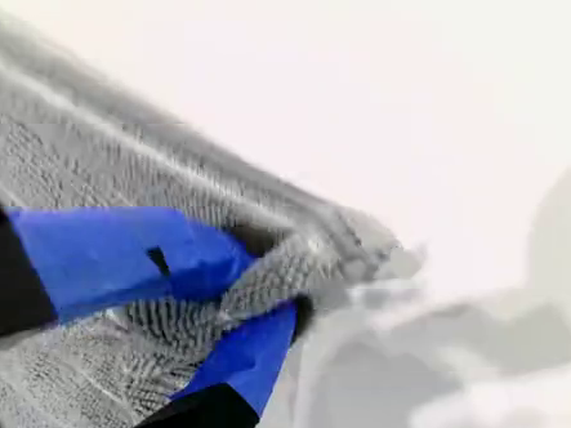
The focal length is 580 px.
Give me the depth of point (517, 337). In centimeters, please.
It's about 12.7 cm away.

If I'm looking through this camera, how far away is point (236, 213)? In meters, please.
Depth: 0.142 m.

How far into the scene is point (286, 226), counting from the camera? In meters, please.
The camera is 0.137 m from point (286, 226).

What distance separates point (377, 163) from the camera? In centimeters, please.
12.9 cm or so.

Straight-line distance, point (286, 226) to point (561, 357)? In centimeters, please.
I'd say 6.9 cm.

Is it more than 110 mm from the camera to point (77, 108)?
yes

